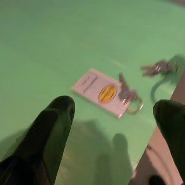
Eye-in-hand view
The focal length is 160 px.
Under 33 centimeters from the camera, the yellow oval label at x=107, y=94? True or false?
True.
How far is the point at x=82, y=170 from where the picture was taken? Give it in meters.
0.16
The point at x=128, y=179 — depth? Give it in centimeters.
16
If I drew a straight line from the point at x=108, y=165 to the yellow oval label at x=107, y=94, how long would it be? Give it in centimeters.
9
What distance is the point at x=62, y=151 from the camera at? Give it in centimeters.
9
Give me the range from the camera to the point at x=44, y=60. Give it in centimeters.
24
